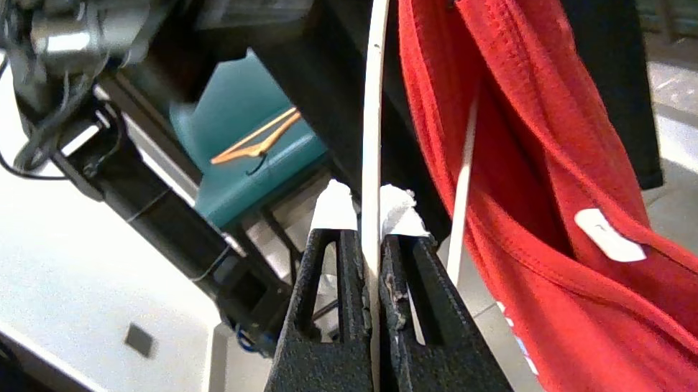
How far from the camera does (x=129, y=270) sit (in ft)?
4.961

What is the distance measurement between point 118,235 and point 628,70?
1535mm

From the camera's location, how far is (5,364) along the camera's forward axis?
10.29 inches

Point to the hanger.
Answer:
(372, 136)

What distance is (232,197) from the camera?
44.63 inches

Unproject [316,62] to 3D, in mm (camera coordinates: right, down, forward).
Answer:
(-38, -152, 537)

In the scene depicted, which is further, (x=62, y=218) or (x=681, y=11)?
(x=62, y=218)

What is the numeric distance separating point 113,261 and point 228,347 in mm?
518

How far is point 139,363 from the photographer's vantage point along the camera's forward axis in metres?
1.327

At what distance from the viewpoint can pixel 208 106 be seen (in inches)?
55.33

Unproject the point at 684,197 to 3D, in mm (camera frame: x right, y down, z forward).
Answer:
(808, 5, 1154)

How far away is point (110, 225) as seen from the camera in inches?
60.98

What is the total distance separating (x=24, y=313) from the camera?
112.0cm

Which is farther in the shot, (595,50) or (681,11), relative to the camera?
(681,11)

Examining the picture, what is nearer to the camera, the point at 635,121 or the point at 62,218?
the point at 635,121

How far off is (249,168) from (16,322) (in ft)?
2.289

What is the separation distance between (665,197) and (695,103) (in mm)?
308

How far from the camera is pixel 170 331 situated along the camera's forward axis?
151.0 cm
